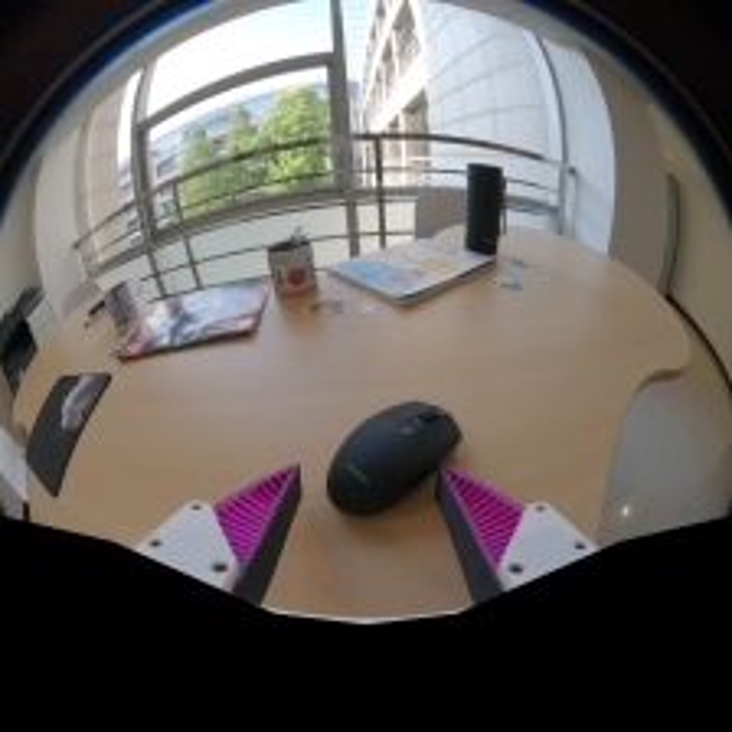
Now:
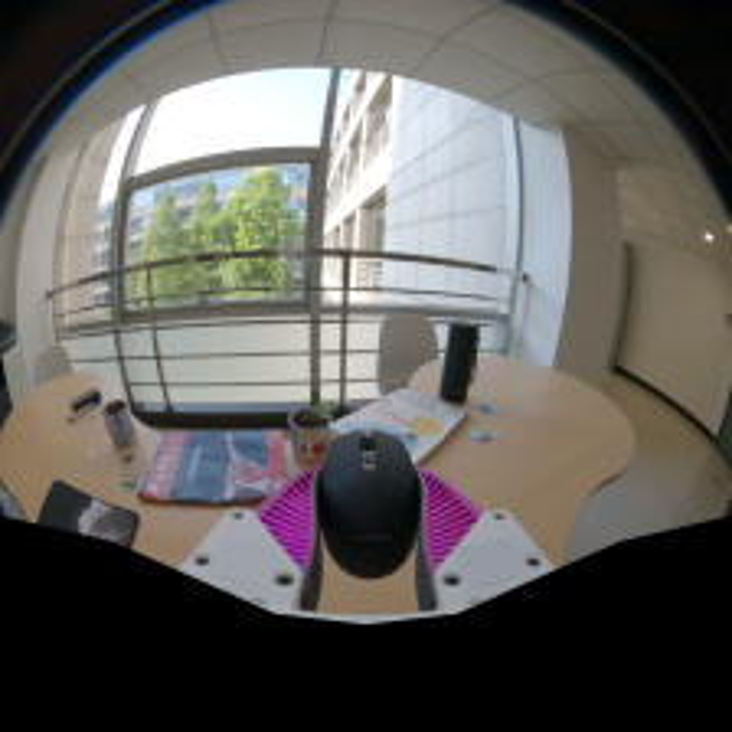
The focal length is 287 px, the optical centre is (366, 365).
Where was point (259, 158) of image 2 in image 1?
[272, 70]
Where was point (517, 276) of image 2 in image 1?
[564, 168]
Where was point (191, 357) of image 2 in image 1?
[225, 256]
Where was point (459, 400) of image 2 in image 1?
[487, 251]
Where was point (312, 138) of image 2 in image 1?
[324, 46]
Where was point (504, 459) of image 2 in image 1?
[536, 308]
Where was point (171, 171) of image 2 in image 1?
[184, 102]
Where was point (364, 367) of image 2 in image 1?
hidden
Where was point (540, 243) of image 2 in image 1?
[584, 140]
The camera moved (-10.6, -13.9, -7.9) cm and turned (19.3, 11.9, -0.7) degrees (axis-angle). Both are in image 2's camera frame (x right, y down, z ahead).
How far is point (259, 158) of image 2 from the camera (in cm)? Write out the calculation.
In image 1: (272, 70)
Lens distortion: too large to triangulate
Depth ≈ 137.2 cm
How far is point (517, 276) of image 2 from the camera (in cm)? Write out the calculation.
In image 1: (564, 168)
Lens distortion: too large to triangulate
Depth ≈ 191.8 cm
